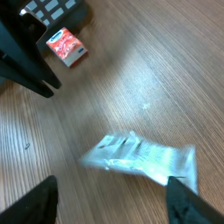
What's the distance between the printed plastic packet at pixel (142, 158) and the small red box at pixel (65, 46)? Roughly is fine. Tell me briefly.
Close to 256mm.
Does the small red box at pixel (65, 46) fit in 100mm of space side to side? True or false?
True.
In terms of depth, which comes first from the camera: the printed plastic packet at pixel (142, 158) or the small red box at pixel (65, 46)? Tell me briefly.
It looks like the printed plastic packet is nearer.
